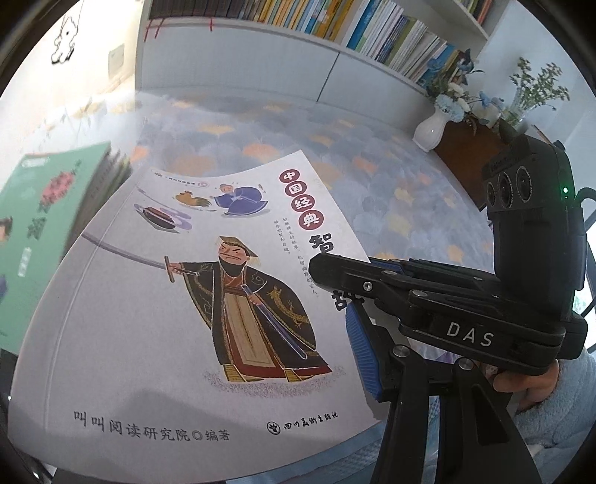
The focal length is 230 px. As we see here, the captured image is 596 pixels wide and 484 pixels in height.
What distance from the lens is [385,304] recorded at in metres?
0.097

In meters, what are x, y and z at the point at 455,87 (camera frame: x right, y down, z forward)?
(0.494, -0.488, 0.467)

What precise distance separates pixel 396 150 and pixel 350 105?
0.207m

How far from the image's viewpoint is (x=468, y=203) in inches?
21.44

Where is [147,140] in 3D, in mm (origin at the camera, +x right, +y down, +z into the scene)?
(-211, -144, 250)

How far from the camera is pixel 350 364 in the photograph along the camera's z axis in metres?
0.107

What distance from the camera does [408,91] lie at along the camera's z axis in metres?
0.558

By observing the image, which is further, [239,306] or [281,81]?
[281,81]

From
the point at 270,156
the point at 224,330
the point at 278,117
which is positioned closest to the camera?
the point at 224,330

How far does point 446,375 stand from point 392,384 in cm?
2.2

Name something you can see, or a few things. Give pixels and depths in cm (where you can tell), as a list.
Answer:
- thin white picture book (193, 297): 11.9 cm
- brown cabinet (465, 156): 60.7 cm
- green cover (40, 231)

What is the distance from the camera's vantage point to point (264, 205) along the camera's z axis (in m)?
0.178

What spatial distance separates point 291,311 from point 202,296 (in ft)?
0.169

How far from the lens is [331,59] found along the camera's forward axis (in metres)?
0.444

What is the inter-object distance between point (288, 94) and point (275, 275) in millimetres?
548

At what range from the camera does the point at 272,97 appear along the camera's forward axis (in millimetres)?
464

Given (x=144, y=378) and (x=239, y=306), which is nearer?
(x=144, y=378)

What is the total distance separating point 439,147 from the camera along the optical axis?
2.284 ft
